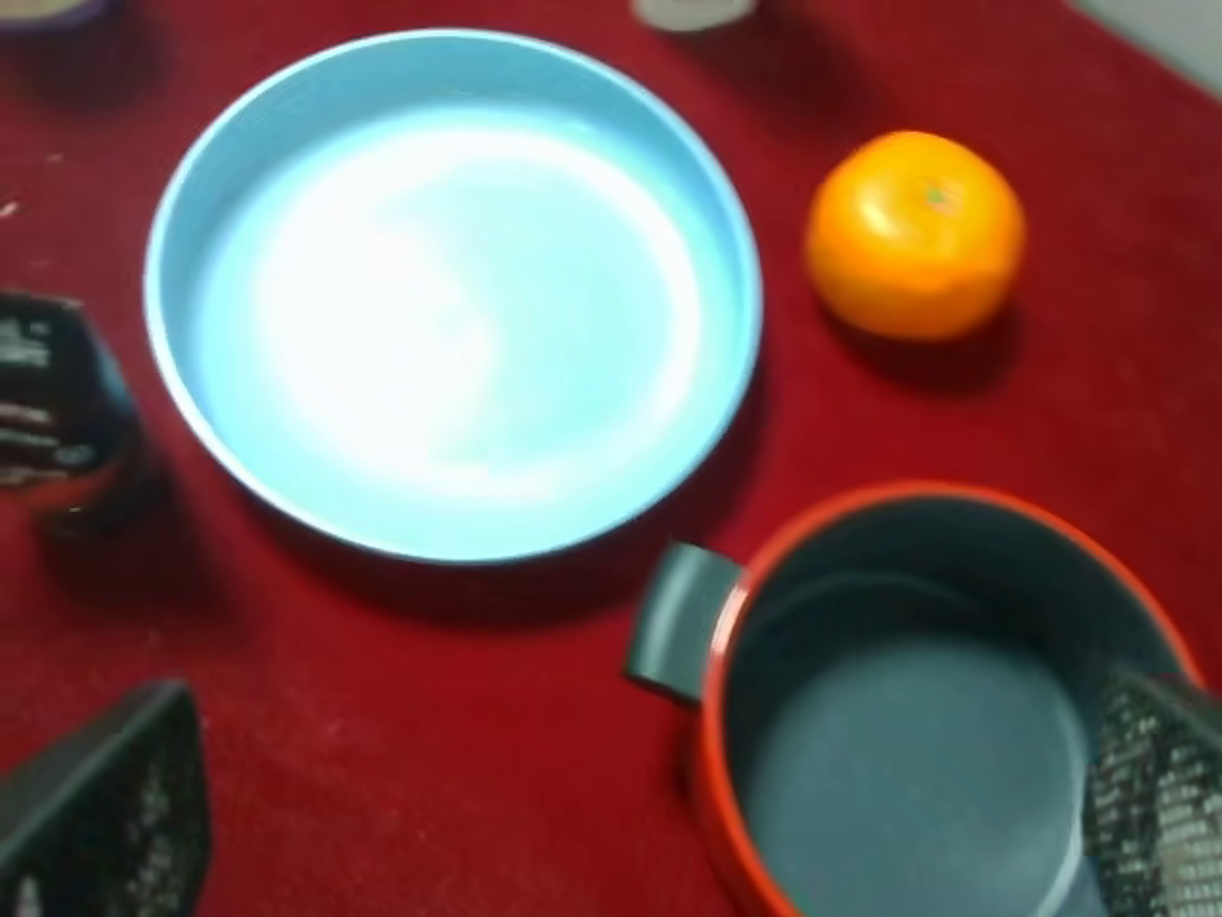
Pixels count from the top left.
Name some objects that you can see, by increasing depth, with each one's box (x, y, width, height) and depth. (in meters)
black bottle: [0, 292, 151, 243]; 0.335 m
red and grey pot: [628, 483, 573, 434]; 0.392 m
orange fruit: [804, 132, 221, 210]; 0.404 m
light blue round pan: [145, 31, 617, 531]; 0.434 m

